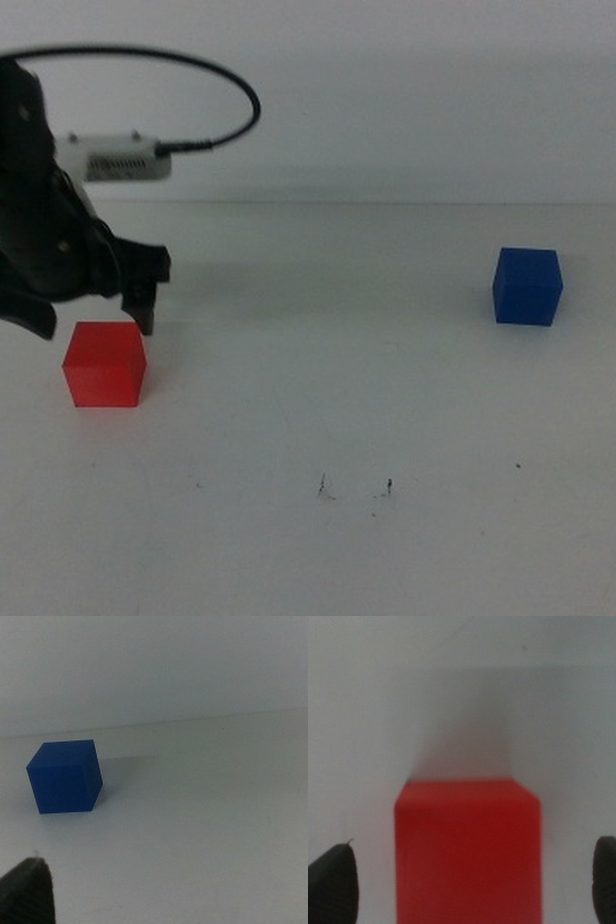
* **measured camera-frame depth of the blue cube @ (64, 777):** 47 cm
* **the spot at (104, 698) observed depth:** 66 cm
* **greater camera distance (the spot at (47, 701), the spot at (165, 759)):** the spot at (47, 701)
